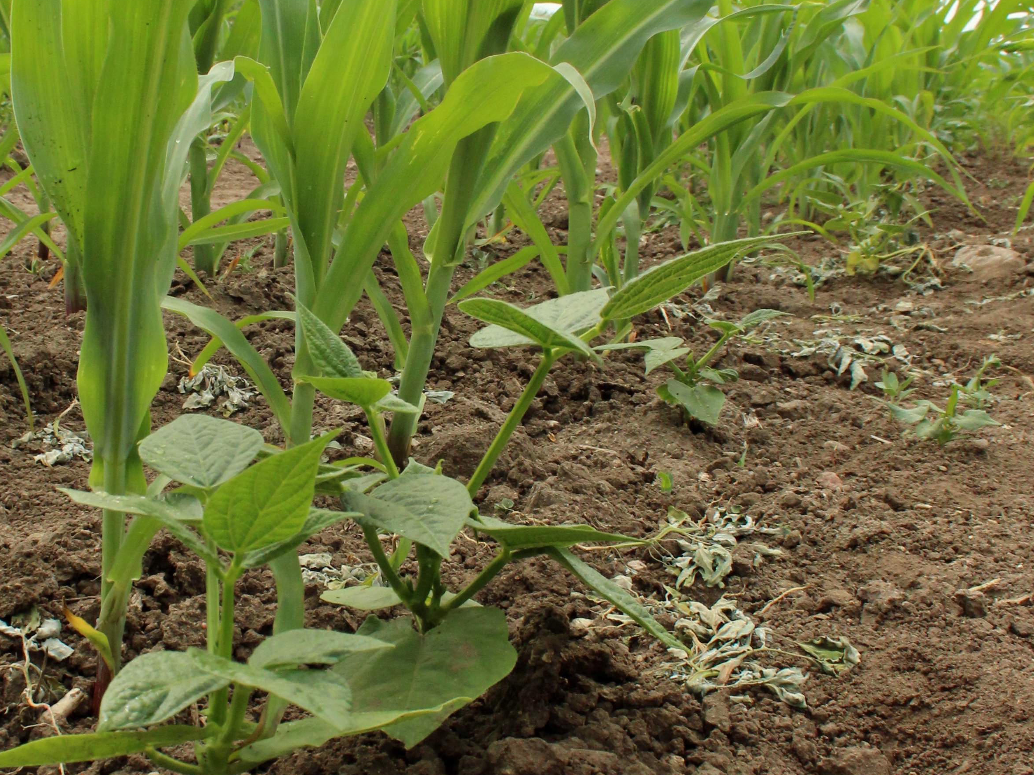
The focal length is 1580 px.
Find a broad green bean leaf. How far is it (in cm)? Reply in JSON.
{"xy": [407, 681], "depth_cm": 47.2}
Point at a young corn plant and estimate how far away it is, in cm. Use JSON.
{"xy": [127, 39], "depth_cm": 46.7}
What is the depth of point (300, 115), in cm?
50.7
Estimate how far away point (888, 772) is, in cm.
52.5
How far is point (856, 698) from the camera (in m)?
0.562
